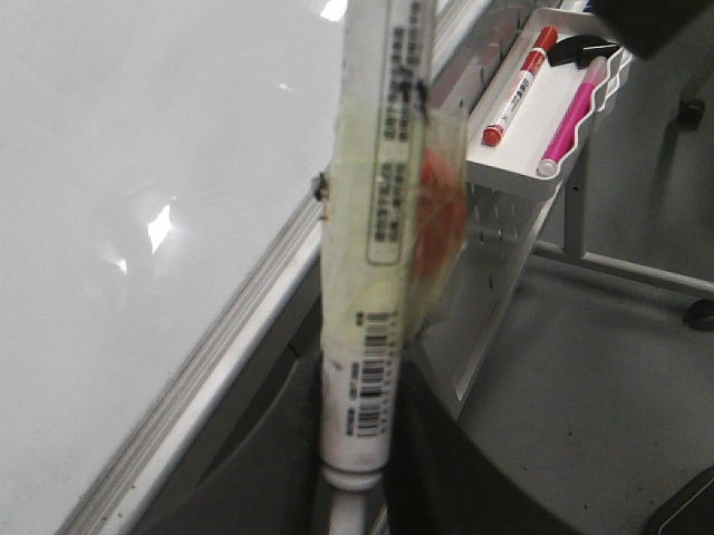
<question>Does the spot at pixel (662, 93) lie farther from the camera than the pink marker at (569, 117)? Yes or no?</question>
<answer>yes</answer>
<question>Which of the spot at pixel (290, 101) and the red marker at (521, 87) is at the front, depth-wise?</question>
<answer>the spot at pixel (290, 101)</answer>
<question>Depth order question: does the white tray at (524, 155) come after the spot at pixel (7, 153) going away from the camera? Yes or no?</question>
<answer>yes</answer>
